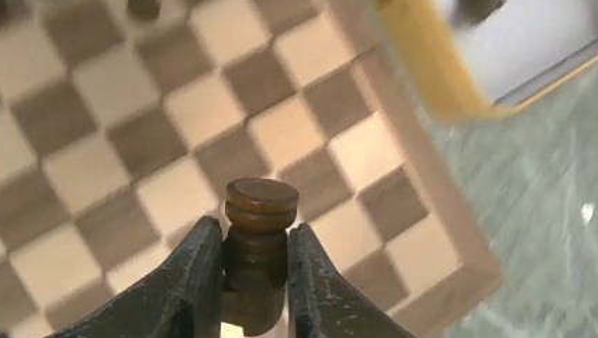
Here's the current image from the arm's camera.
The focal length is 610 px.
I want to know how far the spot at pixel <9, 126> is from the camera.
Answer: The distance from the camera to the spot at pixel <9, 126> is 26.6 cm.
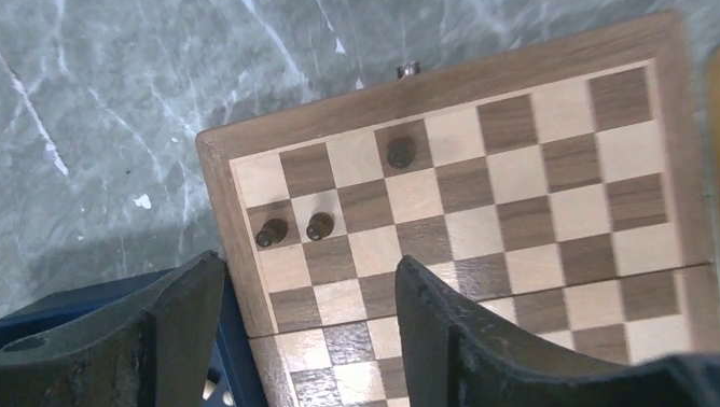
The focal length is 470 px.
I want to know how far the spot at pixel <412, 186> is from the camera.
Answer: The distance from the camera to the spot at pixel <412, 186> is 28.9 cm.
